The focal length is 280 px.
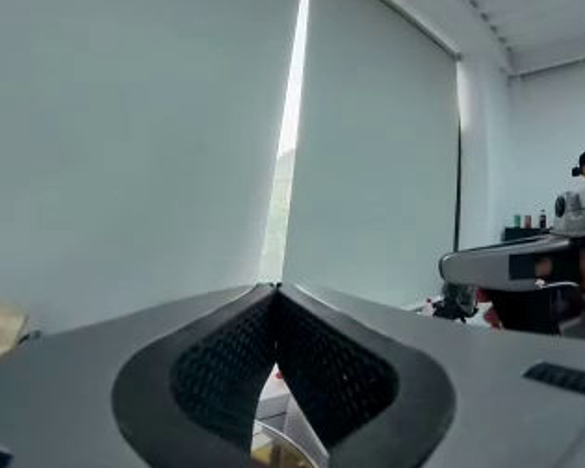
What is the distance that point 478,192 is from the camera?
2.072 metres

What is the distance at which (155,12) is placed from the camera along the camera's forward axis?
29.86 inches

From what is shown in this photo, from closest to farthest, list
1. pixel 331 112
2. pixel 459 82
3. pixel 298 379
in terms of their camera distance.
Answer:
1. pixel 298 379
2. pixel 331 112
3. pixel 459 82

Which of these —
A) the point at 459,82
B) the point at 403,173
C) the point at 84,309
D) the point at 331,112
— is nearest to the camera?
the point at 84,309

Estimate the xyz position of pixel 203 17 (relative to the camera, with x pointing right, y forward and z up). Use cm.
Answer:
(-36.5, 86.8, 86.1)

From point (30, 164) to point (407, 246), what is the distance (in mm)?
1947

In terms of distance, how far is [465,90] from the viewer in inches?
80.22

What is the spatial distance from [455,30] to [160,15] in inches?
89.14

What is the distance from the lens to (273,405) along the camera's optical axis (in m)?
0.937

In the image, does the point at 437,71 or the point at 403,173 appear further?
the point at 437,71

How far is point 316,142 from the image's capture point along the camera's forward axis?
1.253 meters

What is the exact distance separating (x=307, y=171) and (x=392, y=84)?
908mm

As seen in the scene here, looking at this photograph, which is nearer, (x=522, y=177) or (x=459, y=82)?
(x=459, y=82)

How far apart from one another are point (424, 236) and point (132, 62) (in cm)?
196.6

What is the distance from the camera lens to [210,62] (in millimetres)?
935

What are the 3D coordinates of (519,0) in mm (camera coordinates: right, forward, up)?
(1969, 1427, 1730)

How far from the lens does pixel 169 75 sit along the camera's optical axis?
33.84 inches

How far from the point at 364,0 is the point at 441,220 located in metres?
1.646

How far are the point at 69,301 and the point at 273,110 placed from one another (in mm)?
1097

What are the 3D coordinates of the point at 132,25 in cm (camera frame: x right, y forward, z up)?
(-59.5, 72.9, 73.0)

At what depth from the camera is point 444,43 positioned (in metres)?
1.840

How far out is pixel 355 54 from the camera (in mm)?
1328

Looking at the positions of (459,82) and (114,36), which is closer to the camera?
(114,36)
